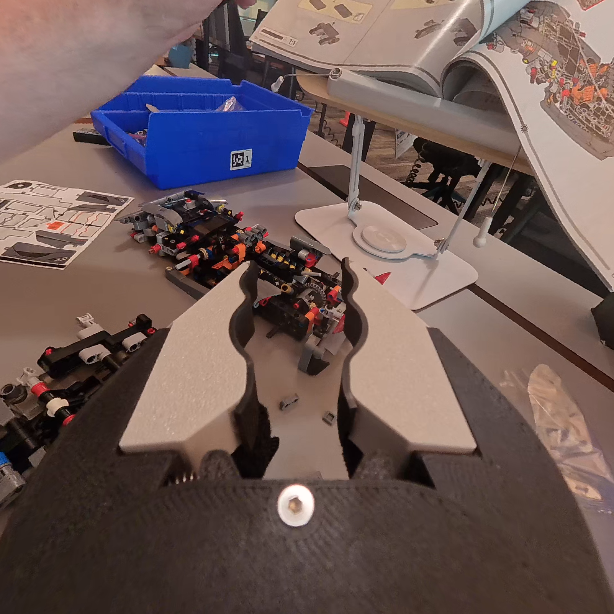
* **sensor-to-spot at <554, 382> distance:** 299 millimetres
* **distance from the spot at <235, 281> to the spot at <483, 90>:** 257 millimetres
* **the spot at <422, 431> camera distance:** 67 millimetres
* **Euclidean distance the spot at <399, 292> to the spot at <104, 281>:** 303 millimetres
* **distance camera to the spot at <399, 292>:** 350 millimetres
* **true distance the spot at <422, 431> to the spot at <323, 507>:** 27 millimetres
* **the spot at <104, 281>/the spot at <483, 90> farther from lens:** the spot at <104, 281>
* **viewer distance to the spot at <323, 507>:** 51 millimetres
